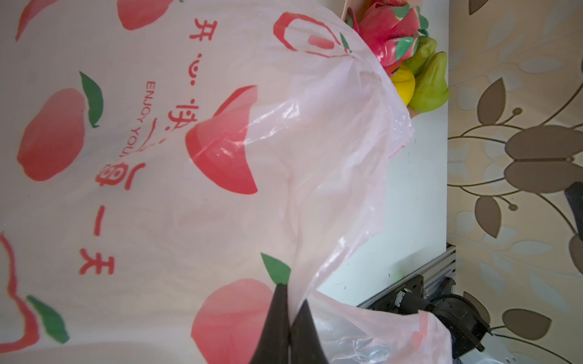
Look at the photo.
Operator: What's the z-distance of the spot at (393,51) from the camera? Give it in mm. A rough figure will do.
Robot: 288
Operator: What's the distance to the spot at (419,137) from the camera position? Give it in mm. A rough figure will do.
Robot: 547
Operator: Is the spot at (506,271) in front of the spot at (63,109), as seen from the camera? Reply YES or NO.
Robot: NO.
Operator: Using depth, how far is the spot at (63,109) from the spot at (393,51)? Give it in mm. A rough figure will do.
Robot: 358
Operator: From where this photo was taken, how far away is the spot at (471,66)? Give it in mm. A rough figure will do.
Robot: 614
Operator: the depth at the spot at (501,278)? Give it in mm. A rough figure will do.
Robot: 584
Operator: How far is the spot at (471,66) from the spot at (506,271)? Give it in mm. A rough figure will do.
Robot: 569
